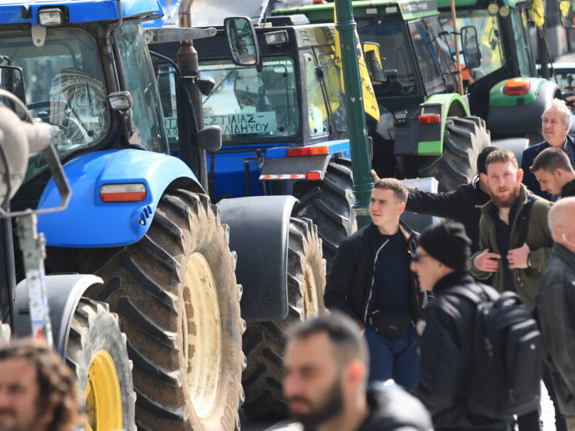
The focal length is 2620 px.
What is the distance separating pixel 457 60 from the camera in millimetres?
26234

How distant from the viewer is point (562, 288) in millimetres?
10542

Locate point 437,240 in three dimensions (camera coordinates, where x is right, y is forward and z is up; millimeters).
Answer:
(558, 9748, -94)

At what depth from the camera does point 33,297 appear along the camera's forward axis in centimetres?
831

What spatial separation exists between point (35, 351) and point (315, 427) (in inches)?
30.5

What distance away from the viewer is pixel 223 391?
15412mm

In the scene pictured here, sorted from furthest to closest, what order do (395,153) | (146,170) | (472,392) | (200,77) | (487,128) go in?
(487,128) > (395,153) > (200,77) > (146,170) > (472,392)

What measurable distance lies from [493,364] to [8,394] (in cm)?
333

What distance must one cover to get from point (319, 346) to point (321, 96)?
1404cm

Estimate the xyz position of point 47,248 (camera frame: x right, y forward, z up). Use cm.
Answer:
(-122, 1331, -17)

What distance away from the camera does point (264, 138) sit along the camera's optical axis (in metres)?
19.7

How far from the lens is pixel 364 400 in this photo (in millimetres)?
6646

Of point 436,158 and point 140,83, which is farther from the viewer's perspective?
point 436,158

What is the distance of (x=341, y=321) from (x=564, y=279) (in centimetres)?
411

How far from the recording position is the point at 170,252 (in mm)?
13384

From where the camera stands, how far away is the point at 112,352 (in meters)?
12.4

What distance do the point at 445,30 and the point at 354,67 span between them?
36.7 ft

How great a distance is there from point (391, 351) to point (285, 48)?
6.90 m

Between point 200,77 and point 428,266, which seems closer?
point 428,266

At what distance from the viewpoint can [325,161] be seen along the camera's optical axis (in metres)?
18.8

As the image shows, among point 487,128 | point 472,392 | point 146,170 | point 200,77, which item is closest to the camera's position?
point 472,392

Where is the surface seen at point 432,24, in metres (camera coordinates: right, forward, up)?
(1.44, 25.94, 1.89)

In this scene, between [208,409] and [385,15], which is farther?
[385,15]
